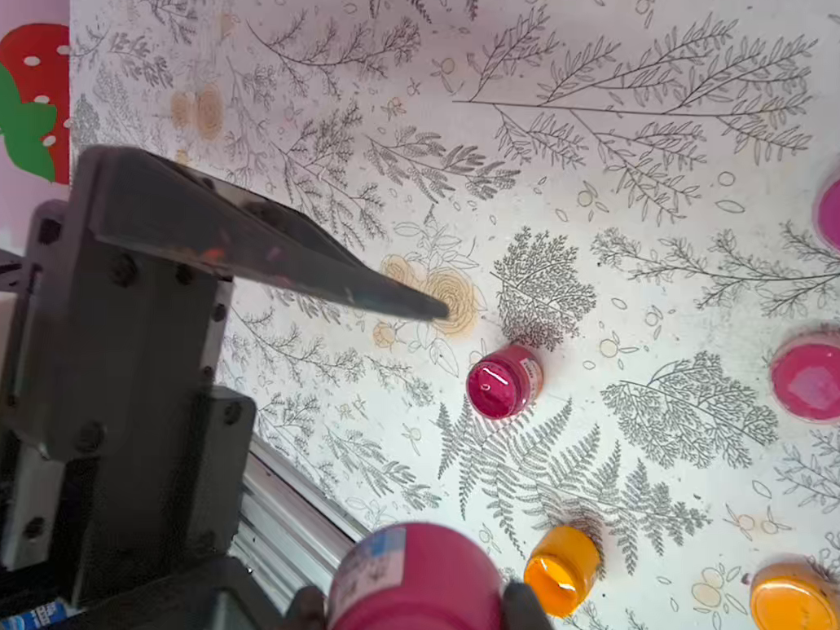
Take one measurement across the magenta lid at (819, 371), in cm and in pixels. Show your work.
Actual size ≈ 3.1 cm
Endpoints: (819, 341), (819, 421)
Size in pixels = 421 − 341 = 80 px
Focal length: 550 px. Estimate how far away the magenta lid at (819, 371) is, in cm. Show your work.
Depth = focal length × actual size / size in pixels = 550 × 3.1 / 80 = 21.3 cm
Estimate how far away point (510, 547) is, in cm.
33.8
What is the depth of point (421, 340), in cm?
35.6
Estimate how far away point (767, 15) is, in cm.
22.4
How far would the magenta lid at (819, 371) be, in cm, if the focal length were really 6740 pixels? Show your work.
Depth = focal length × actual size / size in pixels = 6740 × 3.1 / 80 = 261.2 cm
